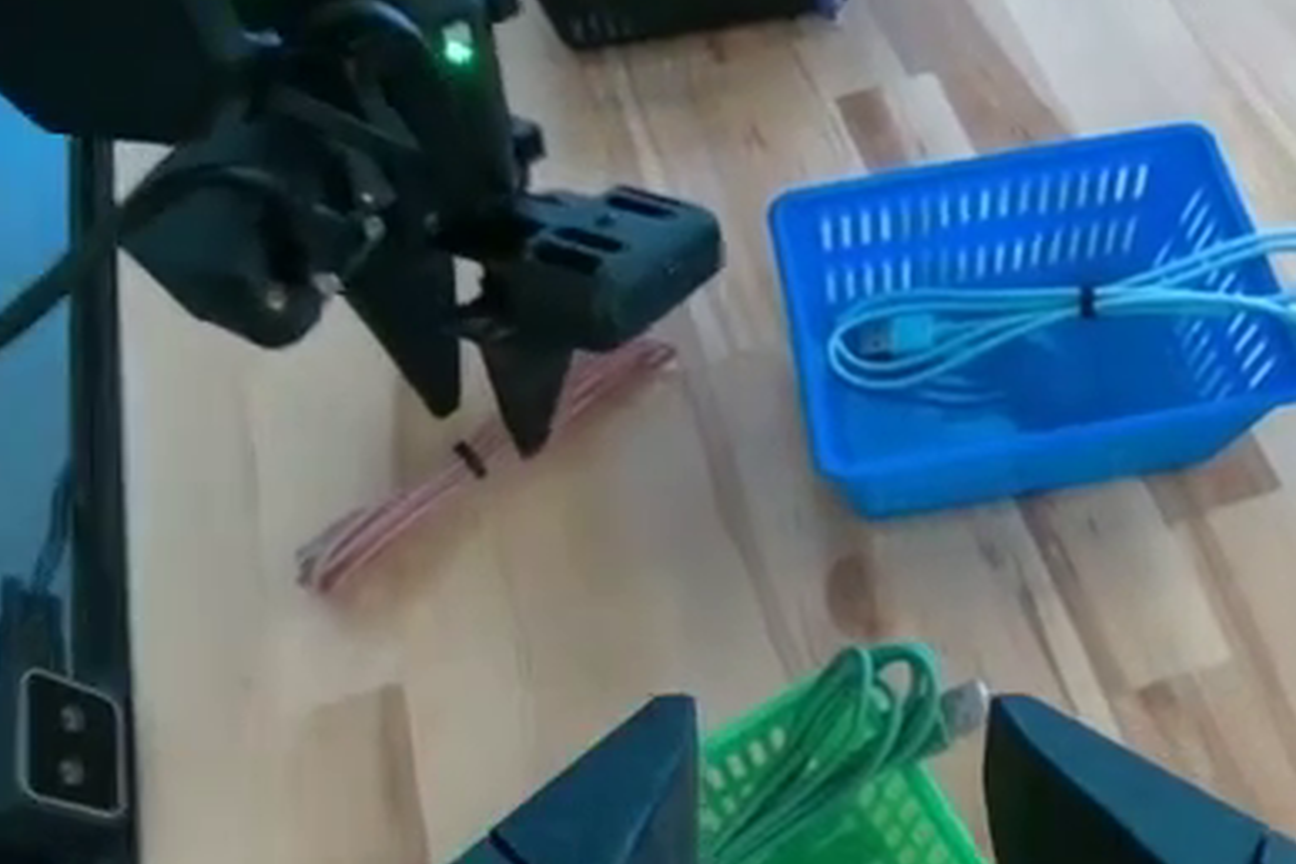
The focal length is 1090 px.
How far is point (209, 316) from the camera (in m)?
0.275
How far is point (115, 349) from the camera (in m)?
0.454
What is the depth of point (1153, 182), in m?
0.384
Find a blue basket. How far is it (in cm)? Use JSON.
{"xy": [1123, 426], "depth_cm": 32.7}
